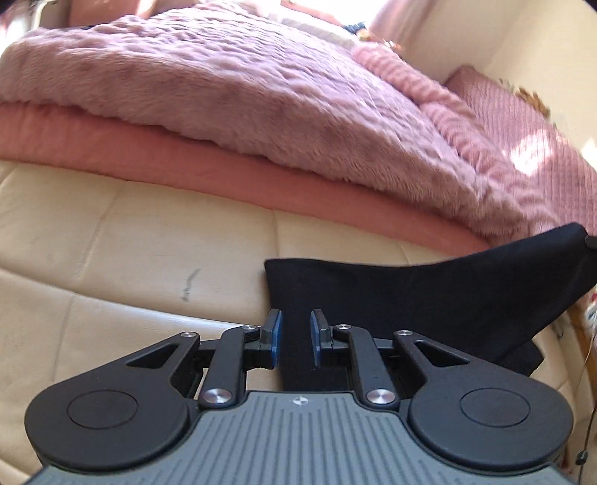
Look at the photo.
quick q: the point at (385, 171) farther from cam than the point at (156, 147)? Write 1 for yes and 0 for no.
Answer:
1
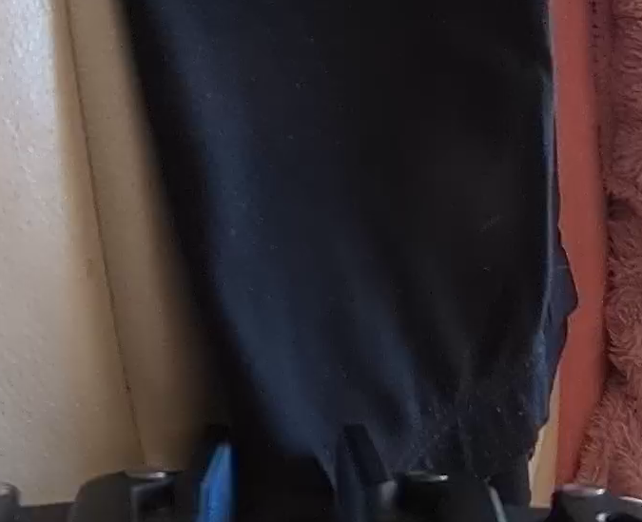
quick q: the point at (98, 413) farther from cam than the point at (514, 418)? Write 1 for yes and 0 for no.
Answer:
0
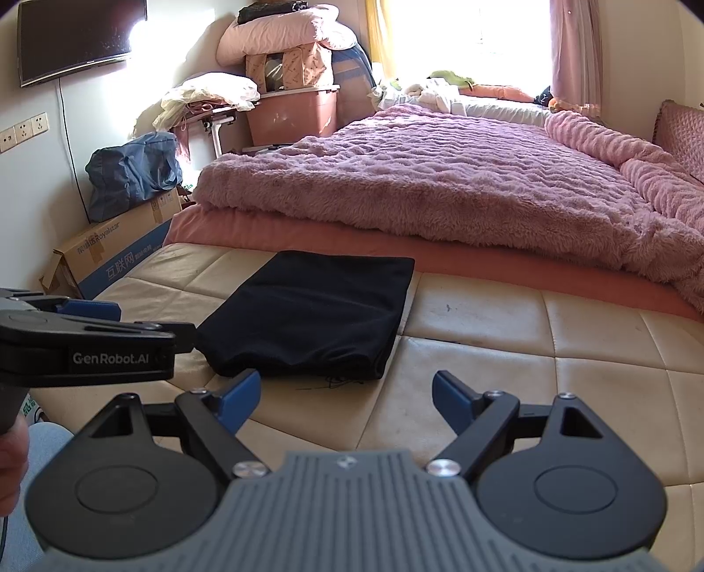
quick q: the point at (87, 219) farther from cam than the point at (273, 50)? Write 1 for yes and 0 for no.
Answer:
0
